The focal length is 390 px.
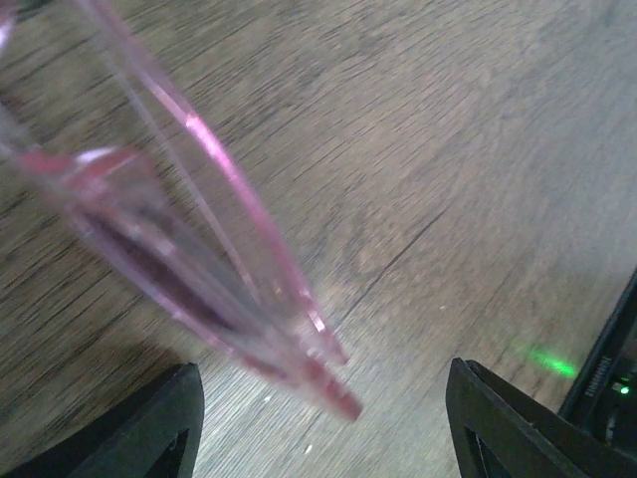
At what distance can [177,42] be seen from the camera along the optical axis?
0.273ft

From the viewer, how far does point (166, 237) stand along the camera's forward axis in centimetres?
8.9

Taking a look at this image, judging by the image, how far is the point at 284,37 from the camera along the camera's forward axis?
9.7 cm

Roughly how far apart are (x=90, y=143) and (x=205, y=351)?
5.5cm

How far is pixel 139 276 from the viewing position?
87 millimetres

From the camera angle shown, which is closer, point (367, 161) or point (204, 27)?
point (204, 27)

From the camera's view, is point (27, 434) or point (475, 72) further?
point (475, 72)

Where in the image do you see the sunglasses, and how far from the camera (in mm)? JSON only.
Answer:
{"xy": [200, 250], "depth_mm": 94}

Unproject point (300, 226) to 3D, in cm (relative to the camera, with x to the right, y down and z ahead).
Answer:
(-0.6, -0.4, 11.0)

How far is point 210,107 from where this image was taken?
3.53 inches

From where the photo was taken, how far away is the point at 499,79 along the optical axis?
154mm

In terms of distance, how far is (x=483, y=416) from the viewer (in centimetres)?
7.4

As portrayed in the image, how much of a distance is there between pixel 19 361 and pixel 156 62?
6.6cm

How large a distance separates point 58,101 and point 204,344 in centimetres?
6.2

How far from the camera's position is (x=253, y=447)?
0.11 m

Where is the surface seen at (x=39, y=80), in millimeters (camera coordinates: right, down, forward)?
(-52, -30, 70)

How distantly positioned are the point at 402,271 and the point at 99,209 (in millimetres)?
96

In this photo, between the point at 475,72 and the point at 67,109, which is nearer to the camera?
the point at 67,109
